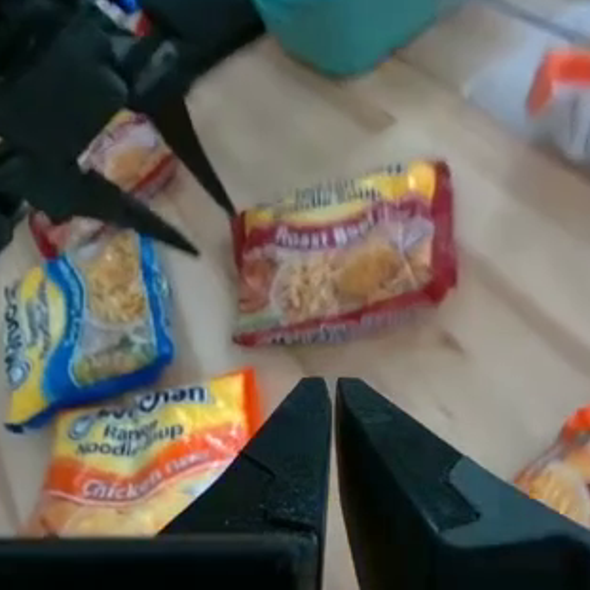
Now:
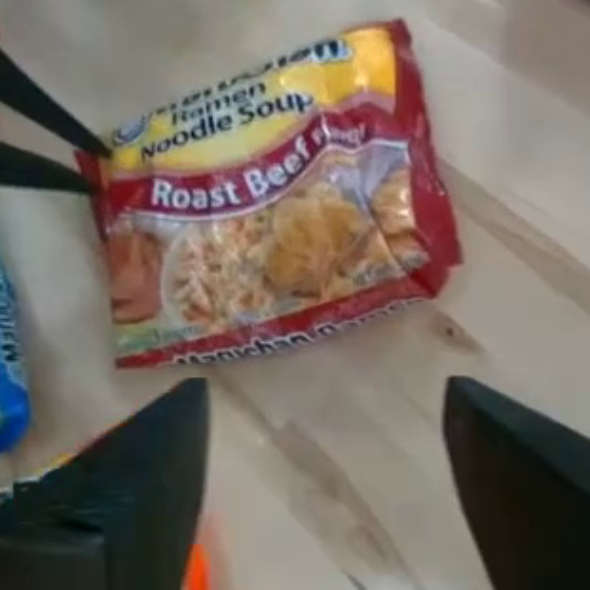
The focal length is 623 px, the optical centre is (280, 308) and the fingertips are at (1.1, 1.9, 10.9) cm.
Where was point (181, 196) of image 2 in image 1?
[293, 239]
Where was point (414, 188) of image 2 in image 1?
[434, 246]
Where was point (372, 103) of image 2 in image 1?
[417, 199]
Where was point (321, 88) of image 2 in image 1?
[388, 189]
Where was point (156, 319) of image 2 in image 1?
[264, 309]
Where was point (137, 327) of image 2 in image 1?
[251, 315]
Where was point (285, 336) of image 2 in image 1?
[342, 326]
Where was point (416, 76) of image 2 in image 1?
[448, 191]
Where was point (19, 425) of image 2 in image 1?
[165, 363]
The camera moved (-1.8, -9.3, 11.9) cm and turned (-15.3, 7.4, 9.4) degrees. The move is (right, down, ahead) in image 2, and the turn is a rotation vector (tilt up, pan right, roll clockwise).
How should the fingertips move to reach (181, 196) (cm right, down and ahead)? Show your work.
Same point in image 1: (293, 239)
Lens distortion: small
Corrected for the turn = (293, 239) rotated by (15.3, -7.4, -9.4) degrees = (183, 66)
Shift in y = 66 - 196 = -130 px
Pixels from centre = 66 - 308 = -242 px
Depth = (focal length × move down - pixels from centre × move ahead) / shift = (623 × (-9.3) - (-242) × 11.9) / (-130) = (-5793.9 - (-2879.8)) / (-130) = -2914.1 / (-130) = 22.4 cm
Right of the camera = (x - centre x) × depth / focal length = (181 - 280) × 22.4 / 623 = -3.6 cm
Down from the camera = (y - centre y) × depth / focal length = (196 - 308) × 22.4 / 623 = -4.0 cm
Offset = (right, down, depth) - fingertips = (-3.6, -4.0, 22.4) - (1.1, 1.9, 10.9) = (-4.7, -5.9, 11.5) cm
Between the fingers? no
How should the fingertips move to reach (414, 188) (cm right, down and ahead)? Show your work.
Same point in image 1: (434, 246)
Lens distortion: small
Corrected for the turn = (434, 246) rotated by (15.3, -7.4, -9.4) degrees = (332, 54)
Shift in y = 54 - 188 = -134 px
Pixels from centre = 54 - 308 = -254 px
Depth = (focal length × move down - pixels from centre × move ahead) / shift = (623 × (-9.3) - (-254) × 11.9) / (-134) = (-5793.9 - (-3022.6)) / (-134) = -2771.3 / (-134) = 20.7 cm
Right of the camera = (x - centre x) × depth / focal length = (414 - 280) × 20.7 / 623 = 4.5 cm
Down from the camera = (y - centre y) × depth / focal length = (188 - 308) × 20.7 / 623 = -4.0 cm
Offset = (right, down, depth) - fingertips = (4.5, -4.0, 20.7) - (1.1, 1.9, 10.9) = (3.4, -5.9, 9.8) cm
Between the fingers? no
